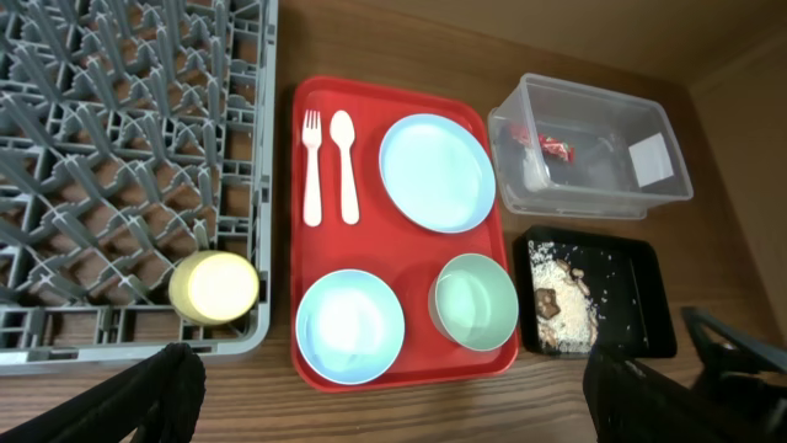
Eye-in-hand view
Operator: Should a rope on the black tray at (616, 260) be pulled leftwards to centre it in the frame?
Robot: yes
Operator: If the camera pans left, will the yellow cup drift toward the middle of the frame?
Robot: yes
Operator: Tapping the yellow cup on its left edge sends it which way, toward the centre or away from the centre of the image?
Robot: toward the centre
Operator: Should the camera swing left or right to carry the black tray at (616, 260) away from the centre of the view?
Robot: left
